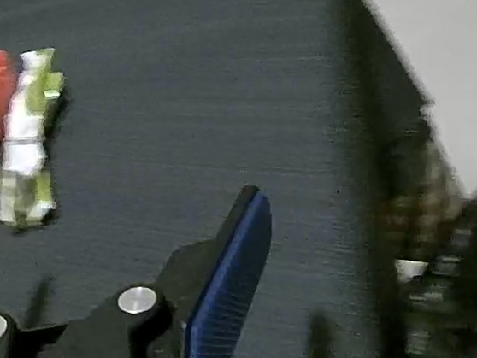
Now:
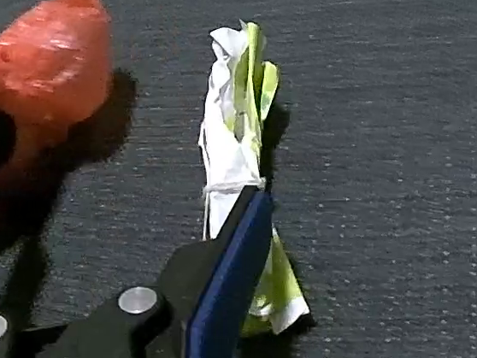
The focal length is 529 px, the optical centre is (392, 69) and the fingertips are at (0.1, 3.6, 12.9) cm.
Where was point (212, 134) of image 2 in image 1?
[11, 132]
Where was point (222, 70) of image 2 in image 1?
[24, 82]
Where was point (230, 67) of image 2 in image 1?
[29, 79]
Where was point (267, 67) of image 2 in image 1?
[53, 77]
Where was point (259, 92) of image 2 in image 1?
[44, 95]
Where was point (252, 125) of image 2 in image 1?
[38, 123]
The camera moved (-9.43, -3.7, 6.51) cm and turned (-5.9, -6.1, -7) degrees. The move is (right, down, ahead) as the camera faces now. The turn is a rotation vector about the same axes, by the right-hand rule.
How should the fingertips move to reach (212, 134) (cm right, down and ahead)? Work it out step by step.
Same point in image 1: (11, 132)
Lens distortion: too large to triangulate
Estimated depth: about 14.2 cm
Right of the camera: about -5.1 cm
Down from the camera: about 1.8 cm
Offset = (right, down, depth) - fingertips = (-5.1, 1.8, 14.2) - (0.1, 3.6, 12.9) = (-5.2, -1.8, 1.3) cm
Between the fingers? no
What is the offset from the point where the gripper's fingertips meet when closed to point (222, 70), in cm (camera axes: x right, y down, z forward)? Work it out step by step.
Same point in image 1: (24, 82)
Lens distortion: too large to triangulate
Estimated depth: about 15.3 cm
Right of the camera: about -5.1 cm
Down from the camera: about 0.0 cm
Offset = (right, down, depth) - fingertips = (-5.1, 0.0, 15.3) - (0.1, 3.6, 12.9) = (-5.2, -3.6, 2.4) cm
Between the fingers? no
